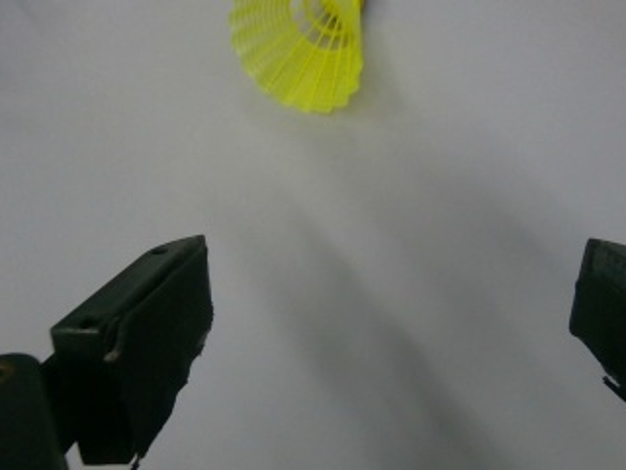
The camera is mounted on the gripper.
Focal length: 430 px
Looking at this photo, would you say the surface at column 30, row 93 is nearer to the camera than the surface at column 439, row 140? No
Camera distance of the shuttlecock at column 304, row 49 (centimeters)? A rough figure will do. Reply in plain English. The depth is 22 cm.
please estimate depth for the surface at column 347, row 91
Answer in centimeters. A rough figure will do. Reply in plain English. Somewhere near 20 cm.
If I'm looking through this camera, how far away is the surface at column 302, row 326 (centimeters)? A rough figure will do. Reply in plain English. Roughly 19 cm from the viewpoint.
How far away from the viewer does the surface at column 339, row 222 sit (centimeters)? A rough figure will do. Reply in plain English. Roughly 20 cm from the viewpoint.
